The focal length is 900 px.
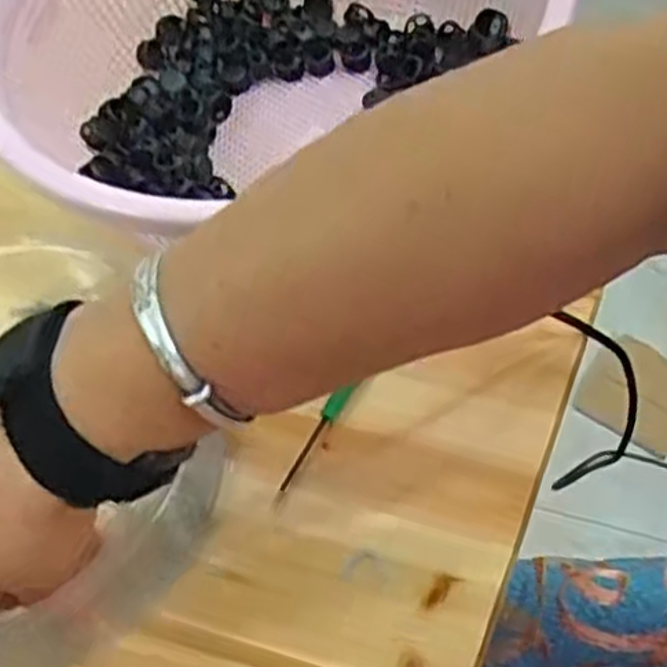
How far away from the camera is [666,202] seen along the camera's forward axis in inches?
9.33

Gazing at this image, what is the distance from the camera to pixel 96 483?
0.289 m

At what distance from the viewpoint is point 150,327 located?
0.276m

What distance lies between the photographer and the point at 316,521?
15.92 inches

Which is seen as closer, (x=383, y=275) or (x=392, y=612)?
(x=383, y=275)

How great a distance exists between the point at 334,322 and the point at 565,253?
0.227 feet

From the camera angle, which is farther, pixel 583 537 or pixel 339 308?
pixel 583 537

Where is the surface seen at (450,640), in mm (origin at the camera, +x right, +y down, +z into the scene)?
(48, 126, 357)

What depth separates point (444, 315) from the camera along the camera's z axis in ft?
0.885

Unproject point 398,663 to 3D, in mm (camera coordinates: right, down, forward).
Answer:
(26, 136, 359)

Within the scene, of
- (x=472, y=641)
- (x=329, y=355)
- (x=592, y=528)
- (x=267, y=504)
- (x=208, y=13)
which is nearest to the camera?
(x=329, y=355)

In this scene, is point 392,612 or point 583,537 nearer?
point 392,612

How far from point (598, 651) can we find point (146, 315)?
449mm

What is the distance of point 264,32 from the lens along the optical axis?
56.7 cm

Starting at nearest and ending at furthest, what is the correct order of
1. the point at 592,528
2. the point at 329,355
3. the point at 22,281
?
the point at 329,355
the point at 22,281
the point at 592,528

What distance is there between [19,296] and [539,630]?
39.5cm

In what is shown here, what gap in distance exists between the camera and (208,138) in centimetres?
54.3

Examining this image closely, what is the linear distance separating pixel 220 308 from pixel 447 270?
65mm

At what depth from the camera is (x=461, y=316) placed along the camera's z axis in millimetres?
270

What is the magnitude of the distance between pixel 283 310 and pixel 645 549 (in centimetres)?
104.1

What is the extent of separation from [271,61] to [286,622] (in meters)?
0.335

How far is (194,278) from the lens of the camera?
0.272 meters

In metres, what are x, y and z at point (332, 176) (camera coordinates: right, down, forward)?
(0.001, -0.041, 0.253)
